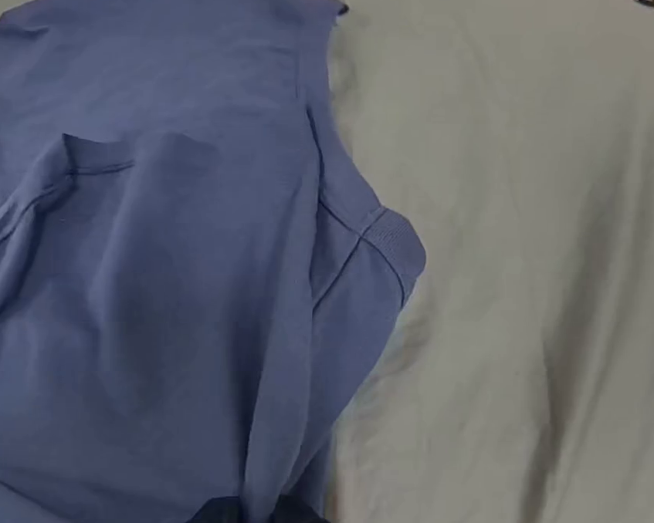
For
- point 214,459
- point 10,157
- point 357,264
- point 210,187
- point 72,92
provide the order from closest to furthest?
1. point 214,459
2. point 357,264
3. point 210,187
4. point 10,157
5. point 72,92

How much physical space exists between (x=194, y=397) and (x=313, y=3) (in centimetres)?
25.9

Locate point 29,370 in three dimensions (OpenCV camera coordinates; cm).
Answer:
(-11.9, 4.2, 14.4)

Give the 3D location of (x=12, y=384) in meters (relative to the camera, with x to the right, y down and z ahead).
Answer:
(-0.127, 0.047, 0.141)

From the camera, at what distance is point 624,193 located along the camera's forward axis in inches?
7.76

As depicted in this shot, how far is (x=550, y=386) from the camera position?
0.480 ft

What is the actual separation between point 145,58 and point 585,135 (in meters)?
0.27

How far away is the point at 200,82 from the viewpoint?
9.41 inches

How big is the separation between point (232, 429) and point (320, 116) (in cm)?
15.5

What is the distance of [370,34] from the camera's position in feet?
0.88

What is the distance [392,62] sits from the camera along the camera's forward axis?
25.0cm

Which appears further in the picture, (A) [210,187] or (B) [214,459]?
(A) [210,187]

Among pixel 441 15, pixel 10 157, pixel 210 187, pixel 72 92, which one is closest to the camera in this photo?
pixel 210 187

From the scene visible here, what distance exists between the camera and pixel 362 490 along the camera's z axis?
13.0 centimetres

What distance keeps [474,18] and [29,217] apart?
316mm

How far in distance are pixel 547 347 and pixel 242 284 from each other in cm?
12.1

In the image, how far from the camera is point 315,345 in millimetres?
153

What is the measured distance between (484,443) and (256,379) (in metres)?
0.08

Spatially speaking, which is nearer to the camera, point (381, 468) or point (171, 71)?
point (381, 468)

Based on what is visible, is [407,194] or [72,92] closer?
[407,194]

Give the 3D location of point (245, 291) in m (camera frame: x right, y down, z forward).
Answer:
(-0.031, 0.012, 0.166)

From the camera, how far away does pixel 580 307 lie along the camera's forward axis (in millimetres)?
163

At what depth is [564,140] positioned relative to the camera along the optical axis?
0.708 feet
